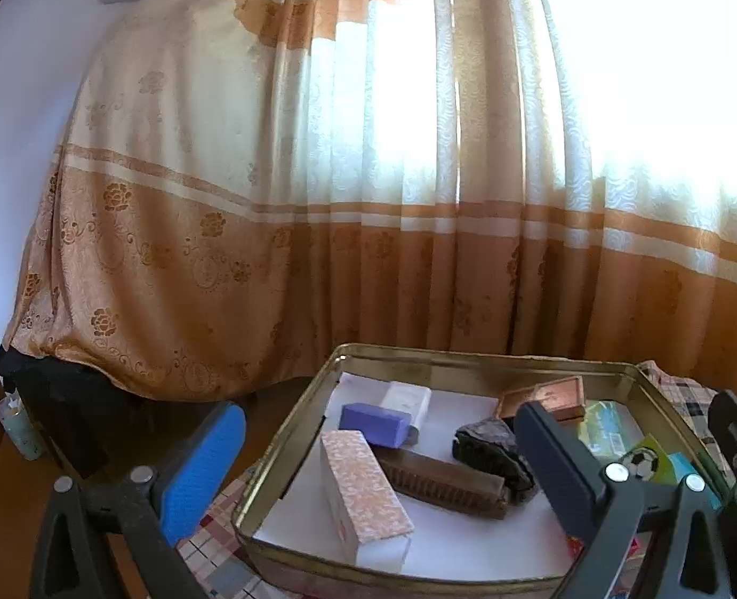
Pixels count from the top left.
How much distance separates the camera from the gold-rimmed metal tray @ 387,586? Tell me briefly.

The range from the camera to the gold-rimmed metal tray @ 387,586 is 88 millimeters.

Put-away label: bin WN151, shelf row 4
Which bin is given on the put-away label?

Bin WN151

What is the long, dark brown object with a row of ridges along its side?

It looks like a brush with a brown back and short dark bristles.

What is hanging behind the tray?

Long brown and cream curtains with light coming through them hang behind it.

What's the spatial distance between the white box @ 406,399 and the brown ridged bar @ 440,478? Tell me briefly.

The estimated distance from the brown ridged bar @ 440,478 to the white box @ 406,399 is 84 millimeters.

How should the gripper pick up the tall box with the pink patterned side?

Grip it gently across its narrow sides so the box doesn't get crushed.

